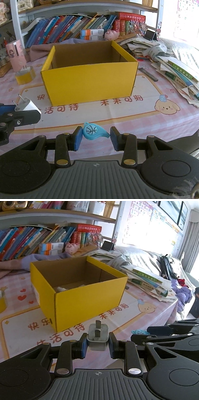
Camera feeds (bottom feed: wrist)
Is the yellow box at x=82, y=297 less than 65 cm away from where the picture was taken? Yes
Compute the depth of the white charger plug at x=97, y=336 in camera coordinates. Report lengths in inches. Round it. It's about 5 in away.
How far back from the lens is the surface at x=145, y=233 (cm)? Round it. It's about 150 cm away.
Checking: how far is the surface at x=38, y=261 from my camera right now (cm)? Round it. Around 36 cm.
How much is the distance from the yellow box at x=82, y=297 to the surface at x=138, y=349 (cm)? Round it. It comes to 21 cm.
